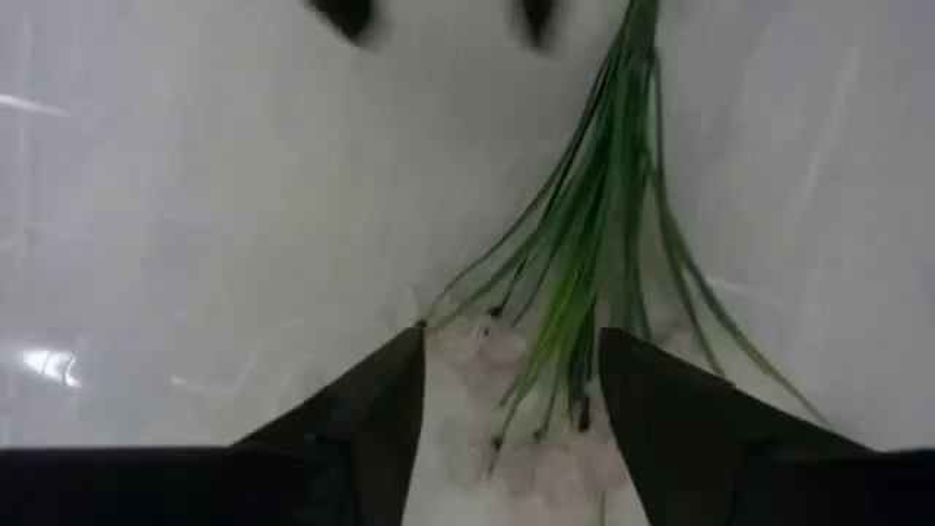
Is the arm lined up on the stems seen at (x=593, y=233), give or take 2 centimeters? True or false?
false
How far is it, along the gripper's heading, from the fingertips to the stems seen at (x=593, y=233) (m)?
0.08 meters
